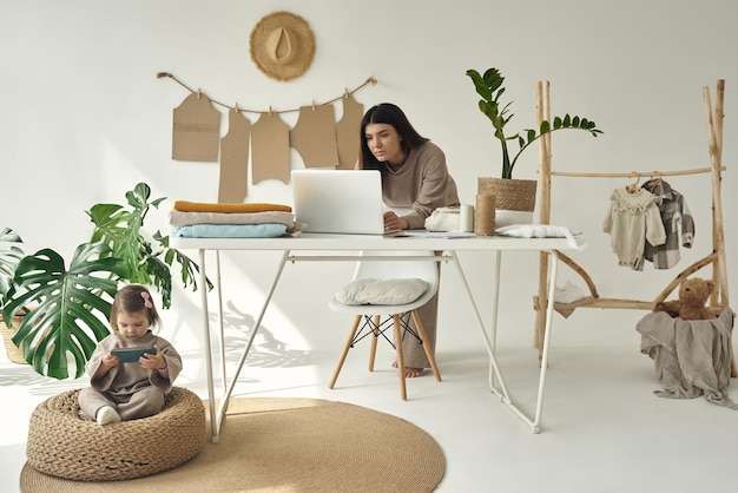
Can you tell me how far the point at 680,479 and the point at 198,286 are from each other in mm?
2585

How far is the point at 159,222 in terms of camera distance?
3928 millimetres

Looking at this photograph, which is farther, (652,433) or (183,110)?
(183,110)

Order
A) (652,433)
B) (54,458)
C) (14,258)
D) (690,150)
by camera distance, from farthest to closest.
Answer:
(690,150) → (14,258) → (652,433) → (54,458)

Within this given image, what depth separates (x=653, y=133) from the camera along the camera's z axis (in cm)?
405

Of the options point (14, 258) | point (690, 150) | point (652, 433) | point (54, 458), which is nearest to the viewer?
point (54, 458)

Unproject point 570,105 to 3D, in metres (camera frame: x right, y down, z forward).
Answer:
(1.04, -0.73, 4.04)

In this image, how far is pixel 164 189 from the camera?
12.9ft

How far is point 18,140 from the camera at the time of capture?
3.83m

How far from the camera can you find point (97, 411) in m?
2.28

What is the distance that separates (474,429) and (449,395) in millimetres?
443

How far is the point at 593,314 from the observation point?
4.16 metres

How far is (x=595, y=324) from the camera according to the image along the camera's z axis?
164 inches

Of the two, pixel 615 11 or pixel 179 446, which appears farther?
pixel 615 11

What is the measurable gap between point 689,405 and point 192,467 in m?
1.91

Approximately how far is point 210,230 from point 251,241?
13cm

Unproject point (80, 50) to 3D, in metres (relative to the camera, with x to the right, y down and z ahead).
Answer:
(-1.41, -0.96, 3.83)

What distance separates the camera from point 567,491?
7.08 feet

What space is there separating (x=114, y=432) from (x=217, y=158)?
6.53ft

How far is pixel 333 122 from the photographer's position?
3.93 metres

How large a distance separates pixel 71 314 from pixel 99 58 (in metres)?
1.72

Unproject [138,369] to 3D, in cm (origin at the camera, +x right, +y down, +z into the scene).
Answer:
(-71, 38, 242)

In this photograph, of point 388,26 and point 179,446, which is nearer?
point 179,446
